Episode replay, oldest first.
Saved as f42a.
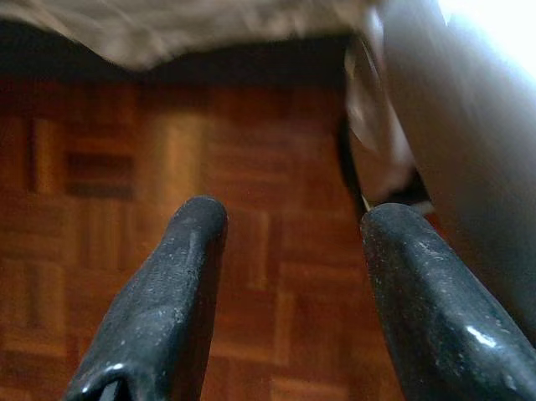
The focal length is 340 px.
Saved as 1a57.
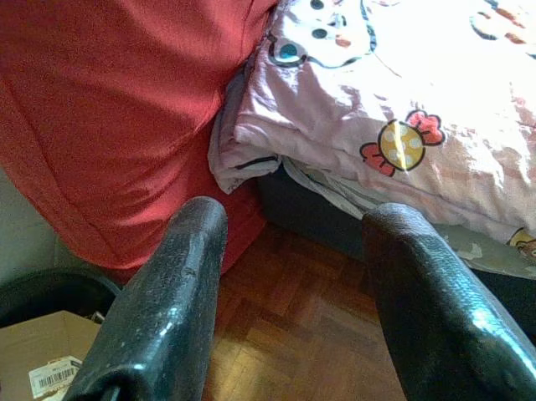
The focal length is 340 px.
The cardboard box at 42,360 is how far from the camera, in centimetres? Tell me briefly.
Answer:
Close to 55.2 centimetres.
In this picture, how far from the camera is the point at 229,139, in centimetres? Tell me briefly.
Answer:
Depth: 54.2 centimetres.
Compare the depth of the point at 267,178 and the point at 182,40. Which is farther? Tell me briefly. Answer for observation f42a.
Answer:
The point at 267,178 is the farther one.
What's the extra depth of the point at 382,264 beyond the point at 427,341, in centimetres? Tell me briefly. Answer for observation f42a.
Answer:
The point at 382,264 sits 2.4 centimetres further back.
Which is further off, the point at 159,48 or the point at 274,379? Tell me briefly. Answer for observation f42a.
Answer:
My answer is the point at 274,379.
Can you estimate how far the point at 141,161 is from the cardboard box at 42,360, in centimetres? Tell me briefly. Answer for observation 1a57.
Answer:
It's about 41.3 centimetres.
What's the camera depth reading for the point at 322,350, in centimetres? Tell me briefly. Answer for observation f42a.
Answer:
About 56.7 centimetres.
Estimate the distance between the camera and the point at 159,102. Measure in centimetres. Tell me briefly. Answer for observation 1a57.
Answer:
I'd estimate 33.4 centimetres.
